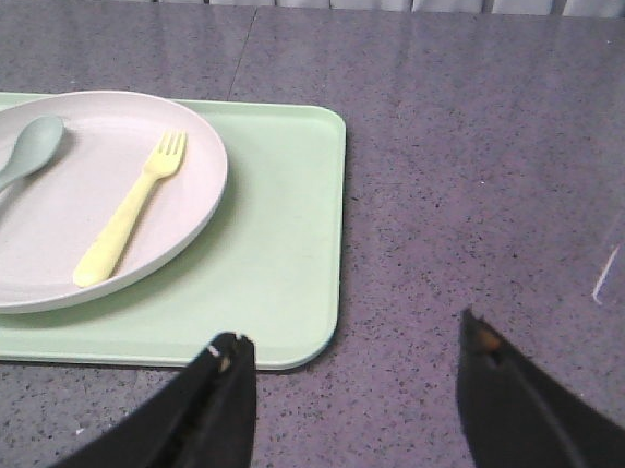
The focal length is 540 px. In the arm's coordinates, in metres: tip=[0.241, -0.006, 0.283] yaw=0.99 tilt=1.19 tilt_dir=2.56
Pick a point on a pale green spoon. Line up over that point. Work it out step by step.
Pale green spoon: pixel (36, 144)
Spot straight below the gripper: below the image
Error right in the image: about -0.245 m
Error up in the image: about 0.288 m
Image right, in the arm's axes = (cos(yaw), sin(yaw)) = (cos(0.99), sin(0.99)) = (0.549, 0.836)
Image up, in the arm's axes = (-sin(yaw), cos(yaw)) = (-0.836, 0.549)
Move = error right * image right + error up * image up = -0.245 * (0.549, 0.836) + 0.288 * (-0.836, 0.549) = (-0.375, -0.047) m
Target = tip + move = (0.241, -0.006) + (-0.375, -0.047) = (-0.134, -0.053) m
Length of the move = sqrt((-0.375)^2 + (-0.047)^2) = 0.378 m
Lined up to begin with (within 0.02 m)? 0.378 >= 0.02, so no
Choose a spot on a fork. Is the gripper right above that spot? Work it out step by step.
Fork: pixel (97, 264)
Spot straight below the gripper: below the image
Error right in the image: about -0.167 m
Error up in the image: about 0.178 m
Image right, in the arm's axes = (cos(yaw), sin(yaw)) = (cos(0.99), sin(0.99)) = (0.549, 0.836)
Image up, in the arm's axes = (-sin(yaw), cos(yaw)) = (-0.836, 0.549)
Move = error right * image right + error up * image up = -0.167 * (0.549, 0.836) + 0.178 * (-0.836, 0.549) = (-0.240, -0.042) m
Target = tip + move = (0.241, -0.006) + (-0.240, -0.042) = (0.001, -0.048) m
Length of the move = sqrt((-0.240)^2 + (-0.042)^2) = 0.244 m
Lined up (within 0.02 m)? 0.244 >= 0.02, so no
